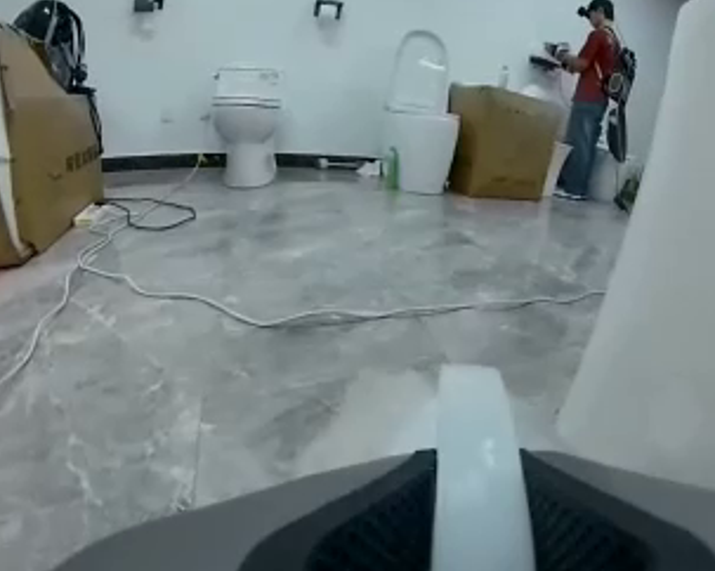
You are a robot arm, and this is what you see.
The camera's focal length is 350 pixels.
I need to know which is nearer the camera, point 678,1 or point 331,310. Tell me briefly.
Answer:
Point 331,310.
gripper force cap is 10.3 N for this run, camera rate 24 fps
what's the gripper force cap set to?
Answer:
The gripper force cap is 10.3 N.
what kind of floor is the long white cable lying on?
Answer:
shiny grey marble-look floor
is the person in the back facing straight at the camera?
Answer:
no, they're turned to the side
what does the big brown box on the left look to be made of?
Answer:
cardboard
